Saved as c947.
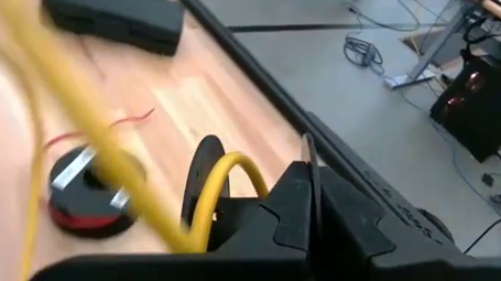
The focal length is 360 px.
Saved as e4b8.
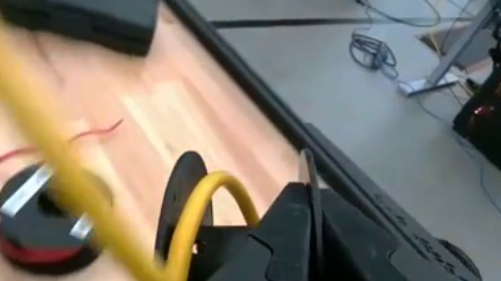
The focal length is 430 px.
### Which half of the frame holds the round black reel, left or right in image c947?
Left

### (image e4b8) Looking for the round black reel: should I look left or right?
Left

